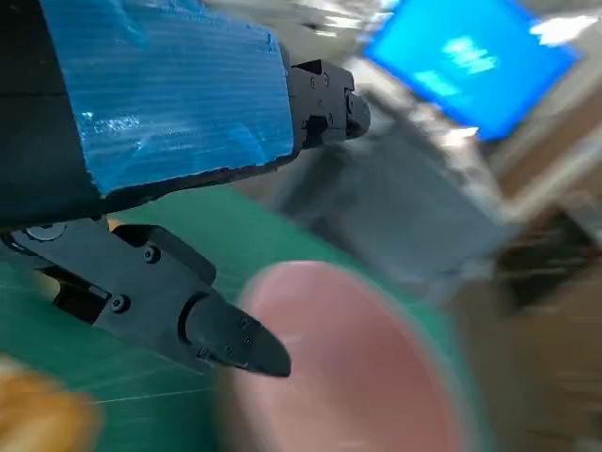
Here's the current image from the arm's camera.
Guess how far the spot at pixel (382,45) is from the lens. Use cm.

111.0cm

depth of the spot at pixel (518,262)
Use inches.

104.4in

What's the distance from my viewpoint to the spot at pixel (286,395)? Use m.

0.315m

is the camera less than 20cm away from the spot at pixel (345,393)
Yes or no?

no

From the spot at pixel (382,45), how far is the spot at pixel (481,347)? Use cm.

165.8cm

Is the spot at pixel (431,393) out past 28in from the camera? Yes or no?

no

